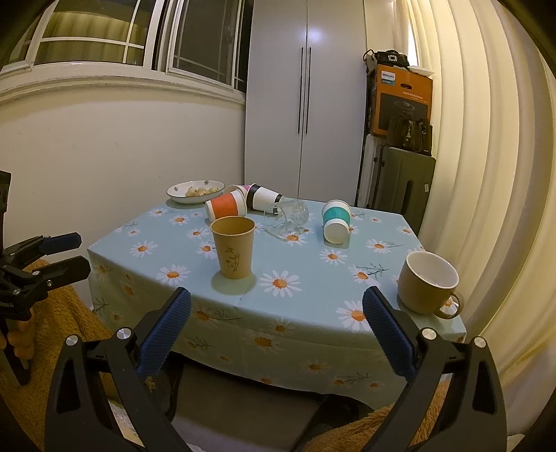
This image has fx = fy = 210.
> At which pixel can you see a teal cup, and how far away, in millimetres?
335,221, 437 mm
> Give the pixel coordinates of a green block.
Not in frame
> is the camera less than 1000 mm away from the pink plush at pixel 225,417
Not in frame
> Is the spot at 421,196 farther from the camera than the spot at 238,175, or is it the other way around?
The spot at 238,175
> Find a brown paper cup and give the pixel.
233,247
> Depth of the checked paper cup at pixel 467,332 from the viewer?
Can't see any checked paper cup
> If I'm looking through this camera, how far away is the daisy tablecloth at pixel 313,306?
293 mm
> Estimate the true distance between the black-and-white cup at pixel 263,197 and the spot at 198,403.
634 mm
